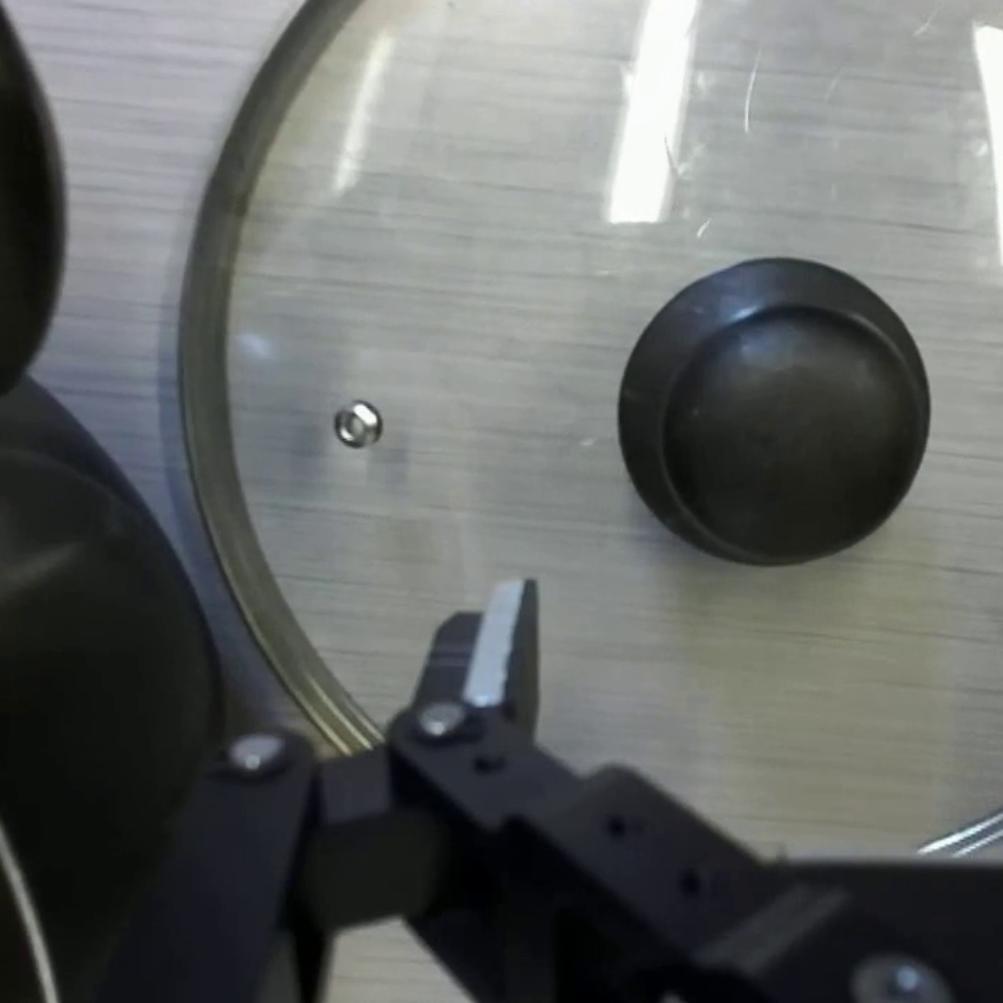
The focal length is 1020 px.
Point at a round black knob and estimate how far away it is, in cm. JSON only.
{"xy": [771, 385], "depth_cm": 16.6}
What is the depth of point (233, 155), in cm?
22.2
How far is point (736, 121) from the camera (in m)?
0.22
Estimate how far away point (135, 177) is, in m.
0.23
